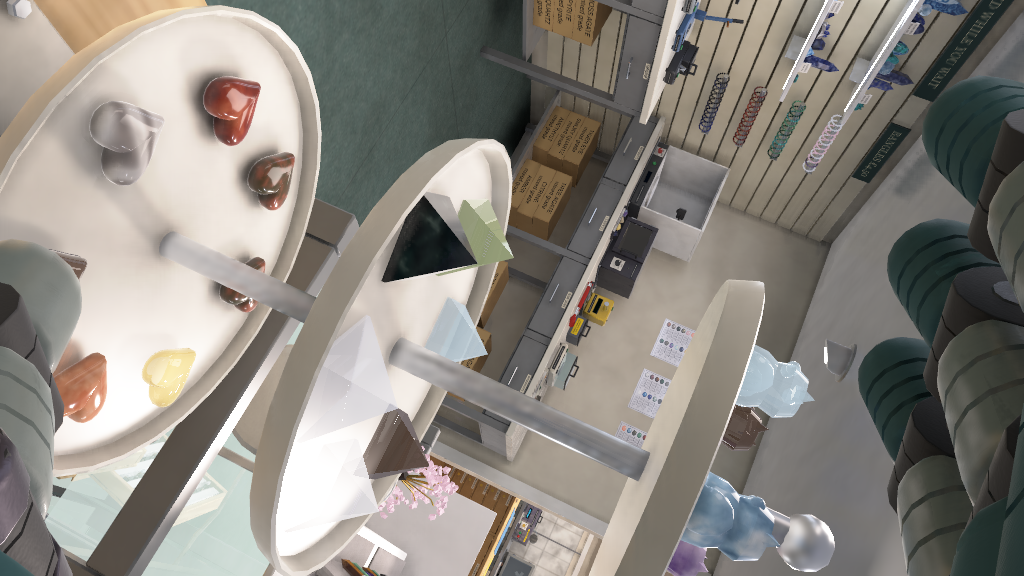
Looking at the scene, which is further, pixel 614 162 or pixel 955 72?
pixel 614 162

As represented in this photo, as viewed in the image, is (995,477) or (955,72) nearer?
(995,477)

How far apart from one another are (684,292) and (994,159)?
4765 millimetres

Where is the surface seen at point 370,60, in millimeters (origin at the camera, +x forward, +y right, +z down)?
(2803, -505, -812)

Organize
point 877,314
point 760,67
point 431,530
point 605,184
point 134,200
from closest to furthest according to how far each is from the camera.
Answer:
point 134,200 → point 431,530 → point 877,314 → point 760,67 → point 605,184

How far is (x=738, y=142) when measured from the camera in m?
4.35

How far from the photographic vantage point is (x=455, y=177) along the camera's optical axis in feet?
1.31

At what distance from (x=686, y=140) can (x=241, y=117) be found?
4.47 m

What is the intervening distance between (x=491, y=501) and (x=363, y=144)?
362.4cm

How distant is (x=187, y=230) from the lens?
1.527ft

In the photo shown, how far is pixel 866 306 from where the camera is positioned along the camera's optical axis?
3468 mm

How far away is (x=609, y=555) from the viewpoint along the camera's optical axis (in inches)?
14.66

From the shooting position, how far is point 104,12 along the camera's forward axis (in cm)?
50.3

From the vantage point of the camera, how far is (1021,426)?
0.10 meters

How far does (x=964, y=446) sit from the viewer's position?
14.4 cm

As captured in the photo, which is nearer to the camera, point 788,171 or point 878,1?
point 878,1

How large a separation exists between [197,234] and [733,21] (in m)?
3.32

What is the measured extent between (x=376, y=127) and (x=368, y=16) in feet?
1.68

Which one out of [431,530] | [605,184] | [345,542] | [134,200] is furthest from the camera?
[605,184]

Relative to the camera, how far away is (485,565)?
5799 mm

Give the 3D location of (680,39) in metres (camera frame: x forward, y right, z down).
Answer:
(3.322, 0.712, -1.051)

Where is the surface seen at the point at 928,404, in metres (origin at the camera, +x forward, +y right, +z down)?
(0.193, 0.102, 0.029)

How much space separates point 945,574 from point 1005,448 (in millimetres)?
43
